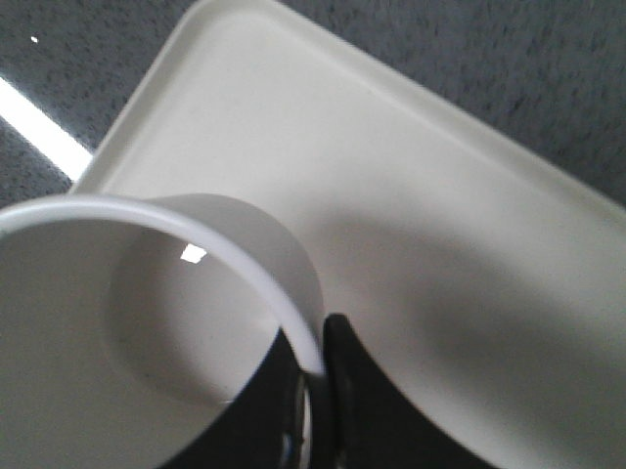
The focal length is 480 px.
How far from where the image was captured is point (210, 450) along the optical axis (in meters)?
0.065

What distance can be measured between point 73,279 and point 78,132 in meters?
0.176

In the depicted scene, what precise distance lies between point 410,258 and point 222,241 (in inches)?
5.77

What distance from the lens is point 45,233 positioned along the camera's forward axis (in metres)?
0.109

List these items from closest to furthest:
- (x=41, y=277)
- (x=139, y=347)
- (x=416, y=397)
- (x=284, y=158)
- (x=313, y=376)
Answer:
(x=313, y=376), (x=41, y=277), (x=139, y=347), (x=416, y=397), (x=284, y=158)

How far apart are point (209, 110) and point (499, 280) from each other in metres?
0.169

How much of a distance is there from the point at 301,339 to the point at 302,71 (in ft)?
0.611

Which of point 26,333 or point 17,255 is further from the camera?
point 26,333

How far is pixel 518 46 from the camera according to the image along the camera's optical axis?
22.2 centimetres

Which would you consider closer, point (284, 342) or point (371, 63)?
point (284, 342)

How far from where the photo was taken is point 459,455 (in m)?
0.062

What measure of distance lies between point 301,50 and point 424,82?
6.5cm

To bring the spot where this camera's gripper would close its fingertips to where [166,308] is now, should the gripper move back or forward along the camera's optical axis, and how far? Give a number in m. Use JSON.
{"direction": "forward", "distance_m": 0.053}

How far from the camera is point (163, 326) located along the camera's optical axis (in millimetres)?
169

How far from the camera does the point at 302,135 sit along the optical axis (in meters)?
0.243

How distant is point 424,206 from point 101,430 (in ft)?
0.506

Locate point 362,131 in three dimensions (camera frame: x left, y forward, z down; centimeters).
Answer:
(-2.5, 23.5, -4.5)

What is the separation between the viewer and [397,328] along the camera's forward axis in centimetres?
21.7

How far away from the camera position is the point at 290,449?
66 mm

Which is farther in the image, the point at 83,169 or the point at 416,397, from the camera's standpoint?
the point at 83,169

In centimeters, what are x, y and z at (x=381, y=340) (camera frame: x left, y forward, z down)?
(-3.2, 21.8, 5.3)

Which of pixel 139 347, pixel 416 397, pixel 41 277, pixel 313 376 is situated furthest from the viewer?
pixel 416 397

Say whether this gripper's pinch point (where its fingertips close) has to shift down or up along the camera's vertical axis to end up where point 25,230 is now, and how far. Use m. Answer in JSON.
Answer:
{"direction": "up", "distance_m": 0.031}

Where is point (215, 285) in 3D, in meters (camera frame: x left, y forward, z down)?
(0.033, 0.170, 0.022)

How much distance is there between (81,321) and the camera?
153 millimetres

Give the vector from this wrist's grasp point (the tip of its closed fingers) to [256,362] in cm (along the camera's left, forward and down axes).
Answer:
(2.2, 5.5, 1.7)

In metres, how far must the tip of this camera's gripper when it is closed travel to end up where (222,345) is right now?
0.066
